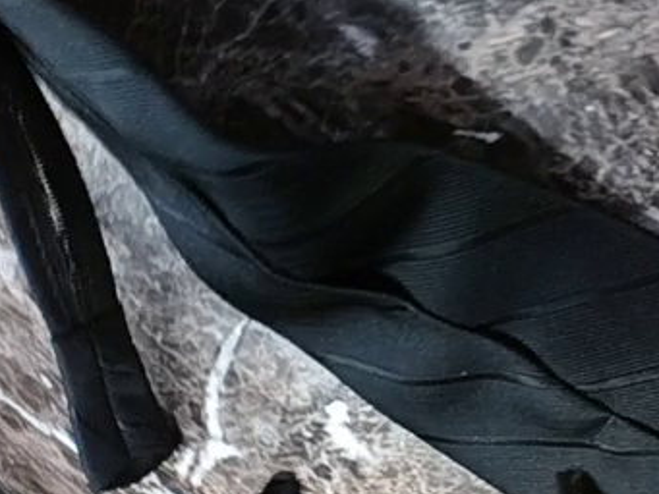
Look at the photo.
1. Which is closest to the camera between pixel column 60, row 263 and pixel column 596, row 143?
Between pixel column 596, row 143 and pixel column 60, row 263, the nearer to the camera turns out to be pixel column 596, row 143.
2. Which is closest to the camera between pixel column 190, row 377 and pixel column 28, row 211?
Between pixel column 28, row 211 and pixel column 190, row 377, the nearer to the camera turns out to be pixel column 28, row 211.
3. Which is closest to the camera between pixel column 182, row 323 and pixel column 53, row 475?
Between pixel column 53, row 475 and pixel column 182, row 323, the nearer to the camera turns out to be pixel column 182, row 323.
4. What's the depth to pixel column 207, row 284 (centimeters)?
Looking through the camera, pixel column 207, row 284 is about 15.4 centimeters away.
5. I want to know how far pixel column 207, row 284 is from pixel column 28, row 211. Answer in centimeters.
From pixel column 207, row 284 to pixel column 28, row 211 it is 4.5 centimeters.
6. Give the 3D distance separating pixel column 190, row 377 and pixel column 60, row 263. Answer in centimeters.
In the real scene, pixel column 190, row 377 and pixel column 60, row 263 are separated by 5.1 centimeters, point to point.
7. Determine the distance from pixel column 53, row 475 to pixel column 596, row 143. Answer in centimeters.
Measured point to point, pixel column 53, row 475 and pixel column 596, row 143 are 23.3 centimeters apart.
